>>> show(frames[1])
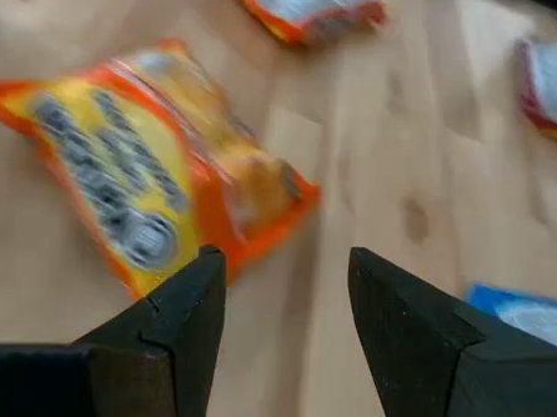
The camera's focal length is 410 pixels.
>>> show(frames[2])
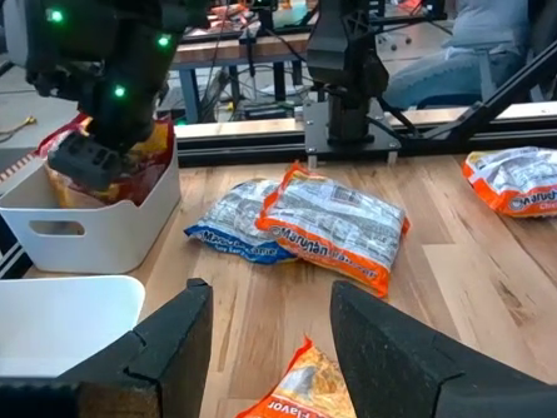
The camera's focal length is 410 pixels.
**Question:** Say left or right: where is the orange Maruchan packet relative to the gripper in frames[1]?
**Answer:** left

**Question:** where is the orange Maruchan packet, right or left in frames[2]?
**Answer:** right

